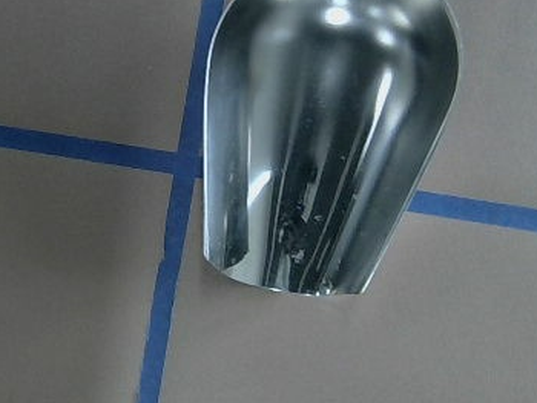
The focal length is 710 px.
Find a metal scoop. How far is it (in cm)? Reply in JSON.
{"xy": [327, 121], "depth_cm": 28.8}
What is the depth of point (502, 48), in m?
0.31
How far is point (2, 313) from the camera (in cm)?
33.3
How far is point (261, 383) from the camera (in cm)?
32.6
